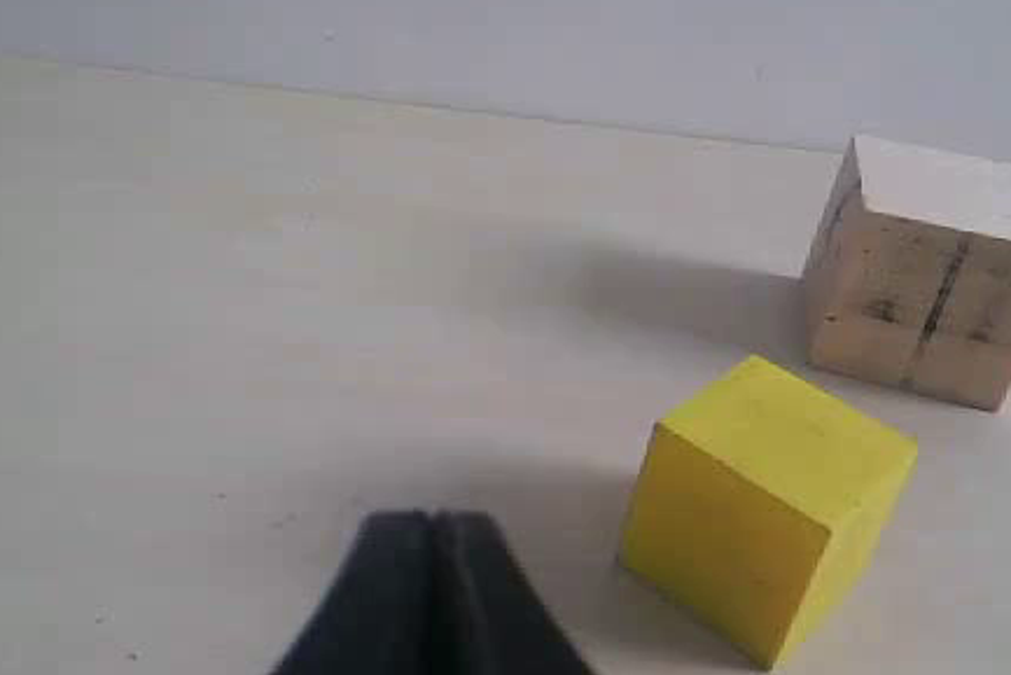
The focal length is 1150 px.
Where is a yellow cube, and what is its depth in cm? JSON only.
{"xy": [764, 508], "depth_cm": 33.1}
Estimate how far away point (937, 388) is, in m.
0.486
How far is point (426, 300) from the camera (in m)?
0.500
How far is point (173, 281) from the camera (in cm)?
48.7
